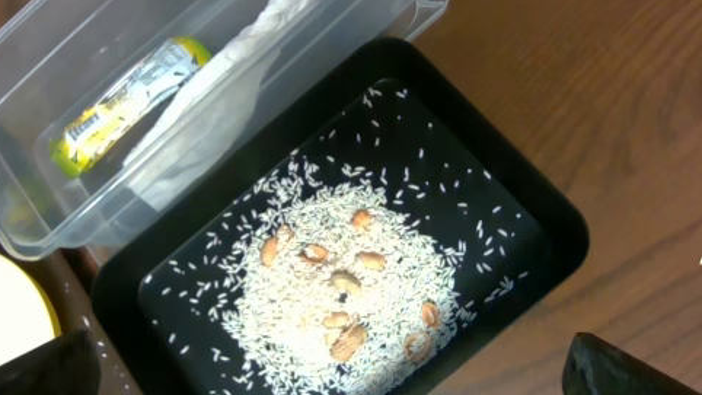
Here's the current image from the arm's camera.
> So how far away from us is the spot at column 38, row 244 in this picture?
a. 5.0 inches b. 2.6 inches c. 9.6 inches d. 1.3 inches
c
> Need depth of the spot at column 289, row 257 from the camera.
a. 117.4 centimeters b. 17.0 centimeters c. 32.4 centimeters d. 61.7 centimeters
c
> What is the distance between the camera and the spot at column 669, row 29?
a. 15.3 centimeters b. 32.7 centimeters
b
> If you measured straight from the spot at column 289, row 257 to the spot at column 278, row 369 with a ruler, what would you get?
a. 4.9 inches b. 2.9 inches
b
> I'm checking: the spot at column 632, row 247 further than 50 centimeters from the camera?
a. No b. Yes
a
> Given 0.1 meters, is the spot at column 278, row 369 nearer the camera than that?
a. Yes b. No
b
